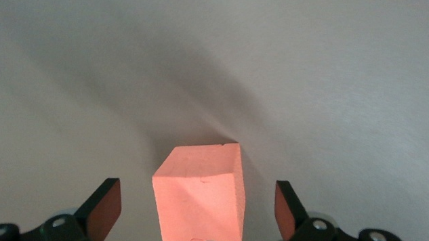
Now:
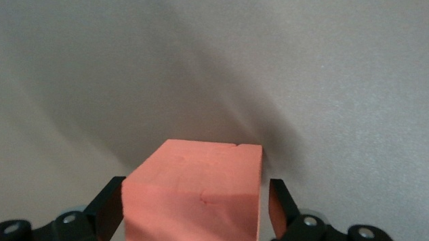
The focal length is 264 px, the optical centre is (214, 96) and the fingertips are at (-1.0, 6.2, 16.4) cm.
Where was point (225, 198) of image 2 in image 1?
[215, 177]
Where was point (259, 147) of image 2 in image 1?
[237, 144]
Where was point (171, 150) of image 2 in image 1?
[179, 154]
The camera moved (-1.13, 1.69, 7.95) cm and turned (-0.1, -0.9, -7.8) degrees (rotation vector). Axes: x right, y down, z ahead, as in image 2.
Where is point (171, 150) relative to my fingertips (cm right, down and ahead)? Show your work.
Same point in image 1: (179, 154)
Lens distortion: small
Corrected for the turn = (179, 154) rotated by (0.1, 0.9, 7.8) degrees = (176, 148)
Disparity in x = 176 - 171 = 5 px, too small to triangulate
Depth by eye ~ 15.0 cm
Right of the camera = (x - centre x) * depth / focal length = (171 - 214) * 15.0 / 264 = -2.4 cm
Down from the camera = (y - centre y) * depth / focal length = (150 - 96) * 15.0 / 264 = 3.1 cm
Offset = (right, down, depth) - fingertips = (-2.4, 3.1, 15.0) - (-1.0, 6.2, 16.4) = (-1.4, -3.1, -1.4) cm
Is that point where the fingertips would close? no
